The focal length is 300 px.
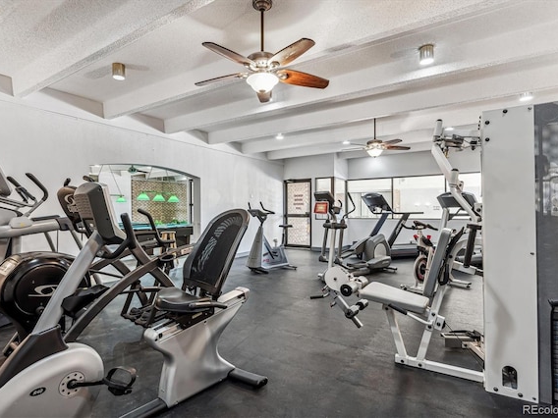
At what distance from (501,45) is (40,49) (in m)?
4.74

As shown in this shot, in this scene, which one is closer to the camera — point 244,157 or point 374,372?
point 374,372

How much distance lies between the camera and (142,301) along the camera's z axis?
3142 millimetres

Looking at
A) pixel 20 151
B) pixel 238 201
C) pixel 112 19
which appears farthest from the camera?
pixel 238 201

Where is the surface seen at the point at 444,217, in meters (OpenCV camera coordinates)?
(1.79, 0.09, 3.32)

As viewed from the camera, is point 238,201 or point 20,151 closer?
point 20,151

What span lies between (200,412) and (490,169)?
92.1 inches

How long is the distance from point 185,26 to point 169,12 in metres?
0.62

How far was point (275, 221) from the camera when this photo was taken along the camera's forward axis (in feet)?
30.3

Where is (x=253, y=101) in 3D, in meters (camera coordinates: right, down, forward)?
(-0.40, -1.71, 4.80)

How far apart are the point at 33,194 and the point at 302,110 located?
4.32 metres

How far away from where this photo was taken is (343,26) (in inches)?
106

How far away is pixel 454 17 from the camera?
2.35 m

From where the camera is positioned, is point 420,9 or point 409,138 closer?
point 420,9

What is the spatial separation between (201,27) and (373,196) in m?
4.30

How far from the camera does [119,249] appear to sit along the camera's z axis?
173 centimetres

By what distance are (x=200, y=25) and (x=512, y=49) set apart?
9.92 feet

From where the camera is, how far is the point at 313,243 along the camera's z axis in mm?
8948

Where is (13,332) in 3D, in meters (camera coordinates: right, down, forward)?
(-2.78, 1.29, 3.11)

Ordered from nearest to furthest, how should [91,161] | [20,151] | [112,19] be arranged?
[112,19] < [20,151] < [91,161]

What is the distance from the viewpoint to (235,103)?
4954 millimetres

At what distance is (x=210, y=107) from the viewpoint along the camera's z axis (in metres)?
5.19

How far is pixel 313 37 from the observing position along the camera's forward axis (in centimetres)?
285
